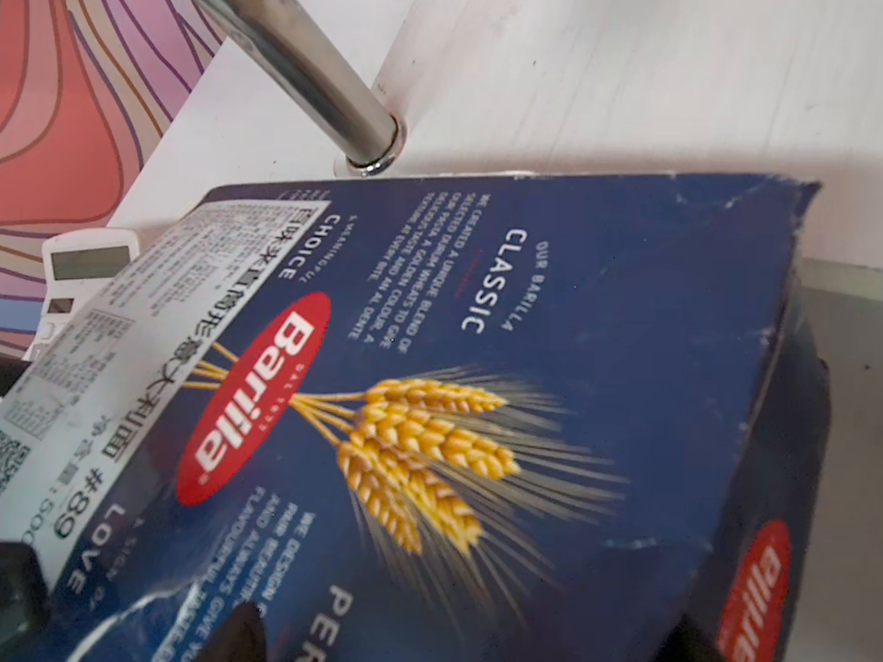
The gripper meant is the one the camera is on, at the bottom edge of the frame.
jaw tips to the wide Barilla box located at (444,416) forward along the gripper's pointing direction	4 cm
